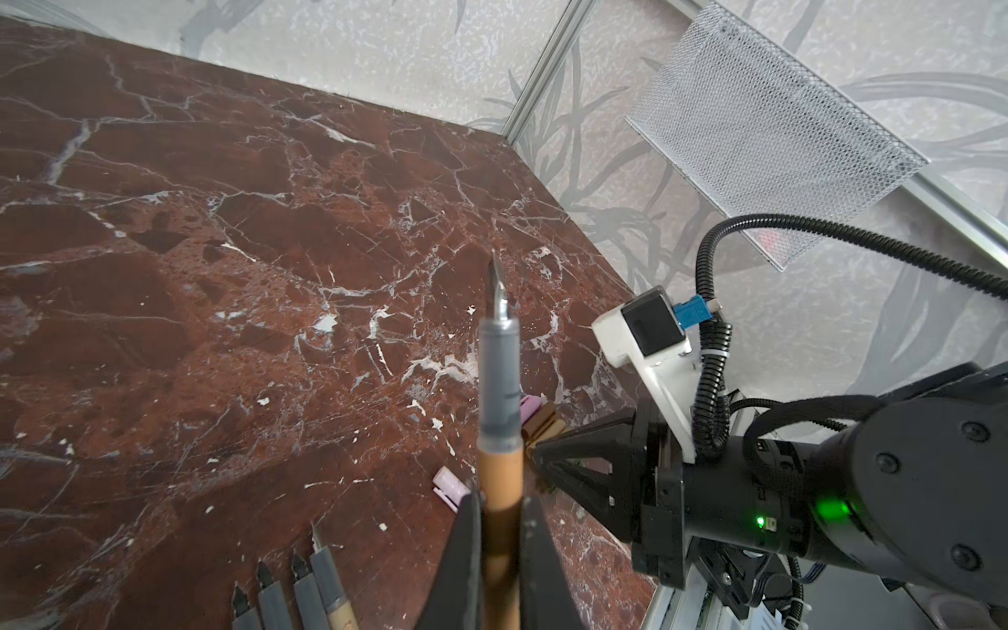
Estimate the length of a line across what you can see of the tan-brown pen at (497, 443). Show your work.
Real span ~ 1.1 cm
Edge pixels: (477, 443), (522, 443)
Span in the image = 522 - 477 = 45 px
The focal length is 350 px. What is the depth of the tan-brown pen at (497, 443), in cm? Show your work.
Distance from the camera = focal length * real span / span in the image = 350 * 1.1 / 45 = 8.6 cm
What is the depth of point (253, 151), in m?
0.375
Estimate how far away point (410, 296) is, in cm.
37.4
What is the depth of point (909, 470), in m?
0.123
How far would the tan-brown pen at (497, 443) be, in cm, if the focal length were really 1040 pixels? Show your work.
Distance from the camera = focal length * real span / span in the image = 1040 * 1.1 / 45 = 25.4 cm
